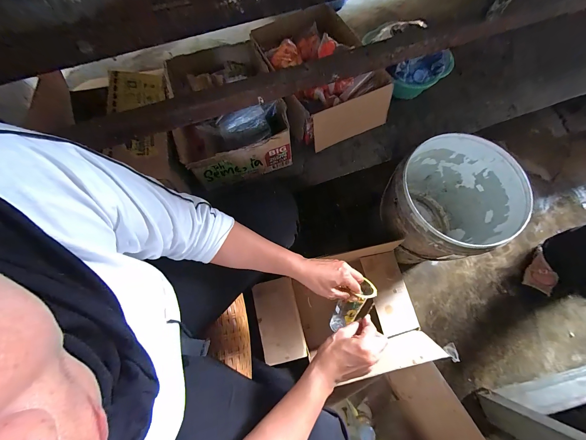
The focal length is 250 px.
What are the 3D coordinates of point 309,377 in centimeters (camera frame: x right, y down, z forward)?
(2.6, 24.0, 38.2)

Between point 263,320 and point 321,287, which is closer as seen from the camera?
point 321,287

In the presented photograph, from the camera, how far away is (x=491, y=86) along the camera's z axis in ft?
2.374

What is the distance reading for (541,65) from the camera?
0.660 m

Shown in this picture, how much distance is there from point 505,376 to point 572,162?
87.9cm

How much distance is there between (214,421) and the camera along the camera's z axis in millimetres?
375

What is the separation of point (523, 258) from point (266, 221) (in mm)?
938

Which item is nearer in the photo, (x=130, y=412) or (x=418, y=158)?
(x=130, y=412)

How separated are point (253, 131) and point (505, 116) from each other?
2.478ft

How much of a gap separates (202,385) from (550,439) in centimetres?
76.0

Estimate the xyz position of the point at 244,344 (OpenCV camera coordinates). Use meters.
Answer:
(-0.109, 0.278, 0.559)

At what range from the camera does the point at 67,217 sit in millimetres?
198

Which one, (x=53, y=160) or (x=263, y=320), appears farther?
(x=263, y=320)

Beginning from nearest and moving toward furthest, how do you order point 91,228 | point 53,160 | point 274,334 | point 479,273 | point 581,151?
point 53,160 < point 91,228 < point 274,334 < point 479,273 < point 581,151

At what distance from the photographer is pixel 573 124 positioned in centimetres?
102.1

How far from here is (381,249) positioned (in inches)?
29.87

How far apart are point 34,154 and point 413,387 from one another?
86.3 centimetres

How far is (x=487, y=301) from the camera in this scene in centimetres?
85.6

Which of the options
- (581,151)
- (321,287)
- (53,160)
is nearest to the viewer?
(53,160)

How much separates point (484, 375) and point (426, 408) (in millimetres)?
293

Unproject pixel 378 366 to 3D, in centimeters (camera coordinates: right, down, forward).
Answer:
(20.8, 35.9, 61.3)

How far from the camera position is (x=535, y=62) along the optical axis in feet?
2.170

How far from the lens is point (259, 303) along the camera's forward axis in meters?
0.746
